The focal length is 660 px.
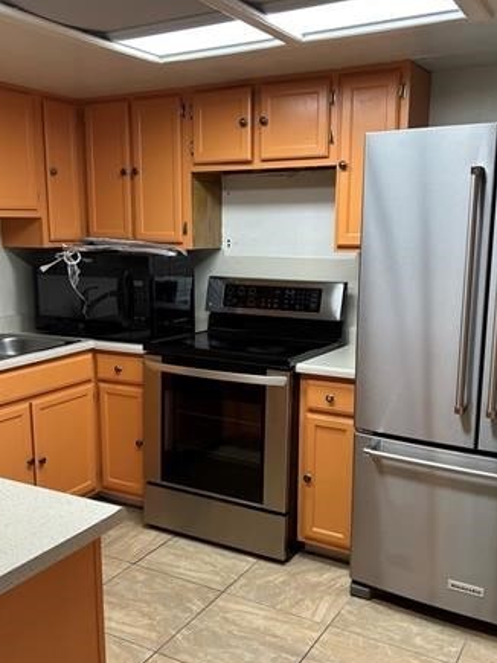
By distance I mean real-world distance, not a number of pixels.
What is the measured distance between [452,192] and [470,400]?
0.69m

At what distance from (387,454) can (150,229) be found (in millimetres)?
1708

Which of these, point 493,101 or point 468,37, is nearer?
point 468,37

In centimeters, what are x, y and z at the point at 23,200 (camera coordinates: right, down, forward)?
(-110, -64, 322)

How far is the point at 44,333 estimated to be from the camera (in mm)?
3490

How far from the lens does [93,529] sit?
1.19 metres

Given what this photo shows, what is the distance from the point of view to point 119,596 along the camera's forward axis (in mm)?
2559

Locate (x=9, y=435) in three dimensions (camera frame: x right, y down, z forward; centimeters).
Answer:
(-105, 45, 284)

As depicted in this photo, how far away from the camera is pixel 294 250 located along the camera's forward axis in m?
3.38

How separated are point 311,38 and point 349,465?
5.34 ft

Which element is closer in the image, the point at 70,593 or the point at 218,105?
the point at 70,593

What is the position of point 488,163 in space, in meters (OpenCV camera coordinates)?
(0.75, -0.53, 2.14)

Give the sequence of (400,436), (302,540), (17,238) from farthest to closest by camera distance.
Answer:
(17,238), (302,540), (400,436)

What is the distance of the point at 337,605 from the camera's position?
2534mm

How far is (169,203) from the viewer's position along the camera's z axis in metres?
3.34

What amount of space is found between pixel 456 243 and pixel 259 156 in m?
1.19

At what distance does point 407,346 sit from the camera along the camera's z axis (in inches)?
91.9

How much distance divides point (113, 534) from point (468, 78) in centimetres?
262

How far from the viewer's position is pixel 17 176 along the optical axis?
10.4 ft

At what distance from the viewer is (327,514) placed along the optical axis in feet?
9.15

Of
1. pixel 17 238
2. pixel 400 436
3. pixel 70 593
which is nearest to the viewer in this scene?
pixel 70 593

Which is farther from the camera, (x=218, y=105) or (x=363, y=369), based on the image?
(x=218, y=105)

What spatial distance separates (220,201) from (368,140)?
135cm
